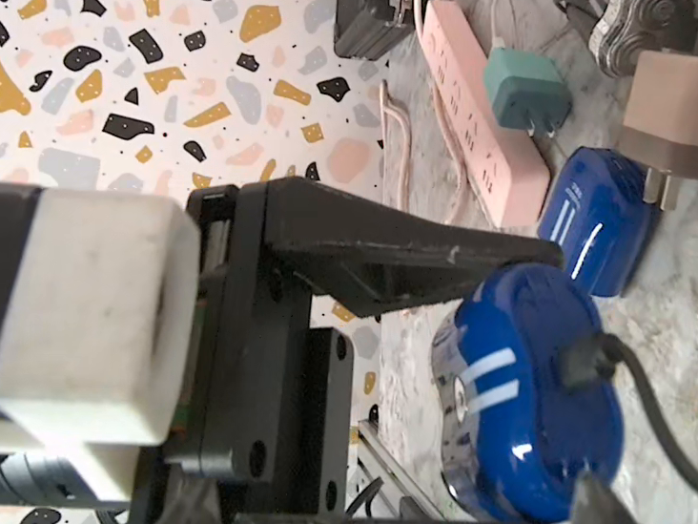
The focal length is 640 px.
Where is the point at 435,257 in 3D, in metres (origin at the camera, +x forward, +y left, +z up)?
(0.169, -0.023, 0.002)

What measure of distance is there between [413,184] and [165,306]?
22.75 inches

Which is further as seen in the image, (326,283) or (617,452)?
(326,283)

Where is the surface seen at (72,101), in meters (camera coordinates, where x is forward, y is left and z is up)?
(0.796, 0.337, 0.188)

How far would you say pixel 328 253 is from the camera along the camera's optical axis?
0.559 ft

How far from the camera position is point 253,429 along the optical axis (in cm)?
16.7

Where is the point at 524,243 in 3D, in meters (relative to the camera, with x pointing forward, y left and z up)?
(0.167, -0.047, 0.005)

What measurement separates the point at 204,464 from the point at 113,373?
0.07 meters

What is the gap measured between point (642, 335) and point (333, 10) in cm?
66.4

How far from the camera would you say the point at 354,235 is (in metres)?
0.17

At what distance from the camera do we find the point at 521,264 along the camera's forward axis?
15.6 cm

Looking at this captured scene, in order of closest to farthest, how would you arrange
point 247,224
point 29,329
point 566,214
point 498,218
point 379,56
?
point 29,329 → point 247,224 → point 566,214 → point 498,218 → point 379,56

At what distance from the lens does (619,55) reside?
0.27 m

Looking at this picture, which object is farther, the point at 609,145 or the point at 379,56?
the point at 379,56

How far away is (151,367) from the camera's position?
0.10 metres

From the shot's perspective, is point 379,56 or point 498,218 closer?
point 498,218

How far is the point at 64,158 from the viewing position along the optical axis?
2.626ft

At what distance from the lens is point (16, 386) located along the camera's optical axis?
93 millimetres

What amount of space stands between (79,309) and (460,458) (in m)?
0.10

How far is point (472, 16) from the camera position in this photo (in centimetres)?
50.4

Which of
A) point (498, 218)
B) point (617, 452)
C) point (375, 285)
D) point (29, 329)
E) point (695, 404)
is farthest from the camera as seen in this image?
point (498, 218)

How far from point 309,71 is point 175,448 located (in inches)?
28.91

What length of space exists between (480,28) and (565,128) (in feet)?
0.52
